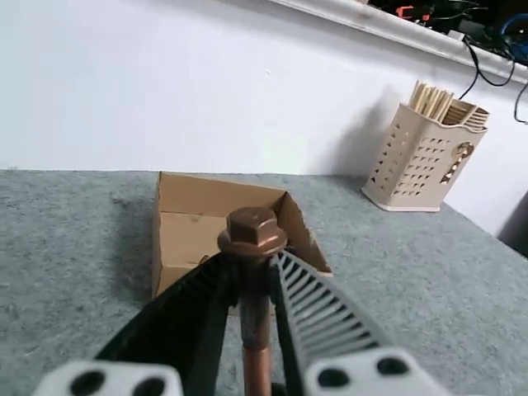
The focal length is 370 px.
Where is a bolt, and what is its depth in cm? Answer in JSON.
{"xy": [252, 233], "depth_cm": 10.6}
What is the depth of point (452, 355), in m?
0.36
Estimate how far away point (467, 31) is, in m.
0.66
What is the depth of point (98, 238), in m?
0.36
